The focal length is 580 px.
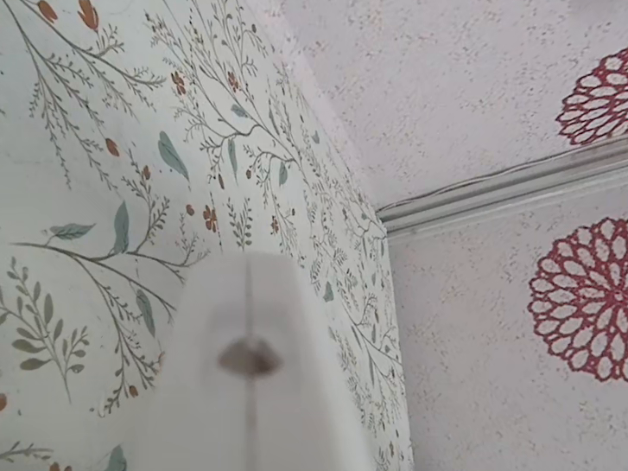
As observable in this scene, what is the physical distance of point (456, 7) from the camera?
24.95 inches

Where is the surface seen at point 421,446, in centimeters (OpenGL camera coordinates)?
(14.4, -27.5, -79.3)

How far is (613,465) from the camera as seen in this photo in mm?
706

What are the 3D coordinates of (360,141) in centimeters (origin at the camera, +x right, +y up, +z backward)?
(5.4, 11.1, -79.5)

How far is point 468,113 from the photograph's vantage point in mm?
767

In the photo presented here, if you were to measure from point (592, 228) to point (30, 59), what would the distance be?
76.4 centimetres

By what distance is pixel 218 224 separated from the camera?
375 mm

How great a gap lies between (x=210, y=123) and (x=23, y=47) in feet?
0.535

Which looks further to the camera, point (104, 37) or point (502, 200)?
point (502, 200)

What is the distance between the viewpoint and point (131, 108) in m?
0.313

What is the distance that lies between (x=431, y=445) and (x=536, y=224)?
0.327 meters

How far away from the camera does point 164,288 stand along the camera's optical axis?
0.299 metres

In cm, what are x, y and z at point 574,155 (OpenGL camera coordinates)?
(34.5, 9.4, -85.1)

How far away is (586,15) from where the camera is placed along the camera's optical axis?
25.96 inches

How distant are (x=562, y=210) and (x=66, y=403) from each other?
78.1 centimetres

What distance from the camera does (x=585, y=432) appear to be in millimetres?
730

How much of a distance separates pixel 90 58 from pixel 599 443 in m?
0.703

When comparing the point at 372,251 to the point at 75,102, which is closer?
the point at 75,102

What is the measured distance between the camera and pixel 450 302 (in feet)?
2.832

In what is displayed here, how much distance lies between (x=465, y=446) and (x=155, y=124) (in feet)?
2.032

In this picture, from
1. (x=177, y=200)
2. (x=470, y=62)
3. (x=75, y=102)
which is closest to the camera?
(x=75, y=102)

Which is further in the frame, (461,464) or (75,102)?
(461,464)

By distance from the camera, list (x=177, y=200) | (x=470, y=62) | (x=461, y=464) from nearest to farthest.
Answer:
(x=177, y=200) → (x=470, y=62) → (x=461, y=464)
